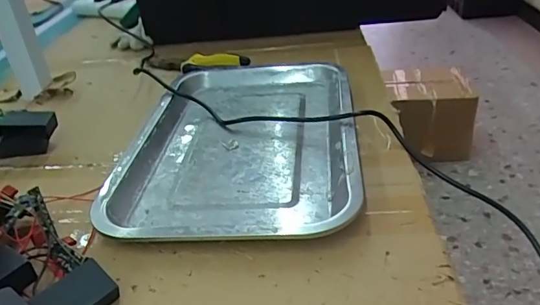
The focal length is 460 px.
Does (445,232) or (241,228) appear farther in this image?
(445,232)

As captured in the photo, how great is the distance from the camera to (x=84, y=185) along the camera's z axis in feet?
1.384

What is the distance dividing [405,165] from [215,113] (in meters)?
0.219

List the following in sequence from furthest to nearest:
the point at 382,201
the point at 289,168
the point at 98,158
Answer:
the point at 98,158, the point at 289,168, the point at 382,201

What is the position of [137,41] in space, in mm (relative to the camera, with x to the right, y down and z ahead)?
(-214, -178, 736)

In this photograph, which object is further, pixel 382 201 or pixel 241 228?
pixel 382 201

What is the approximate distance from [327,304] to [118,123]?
33.7cm

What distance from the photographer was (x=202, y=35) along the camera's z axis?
740mm

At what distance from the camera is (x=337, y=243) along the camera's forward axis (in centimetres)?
32.4

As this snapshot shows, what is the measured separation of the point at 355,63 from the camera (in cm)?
61.5

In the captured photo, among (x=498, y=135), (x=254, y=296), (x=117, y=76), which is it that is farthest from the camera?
(x=498, y=135)

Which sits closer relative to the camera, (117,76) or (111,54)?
(117,76)

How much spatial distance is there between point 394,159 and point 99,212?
254mm

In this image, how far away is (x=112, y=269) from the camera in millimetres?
325

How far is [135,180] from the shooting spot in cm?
40.6

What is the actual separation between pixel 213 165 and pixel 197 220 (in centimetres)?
7.4

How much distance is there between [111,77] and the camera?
65.4 centimetres

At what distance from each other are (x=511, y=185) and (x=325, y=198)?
1.561 meters

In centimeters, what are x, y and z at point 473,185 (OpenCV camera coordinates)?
(76.2, 12.2, 170.4)

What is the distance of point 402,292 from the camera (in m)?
0.286

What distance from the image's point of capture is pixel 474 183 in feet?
5.593

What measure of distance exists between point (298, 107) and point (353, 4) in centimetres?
46.8

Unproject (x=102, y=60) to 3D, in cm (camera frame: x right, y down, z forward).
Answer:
(-27.0, -14.9, 73.5)
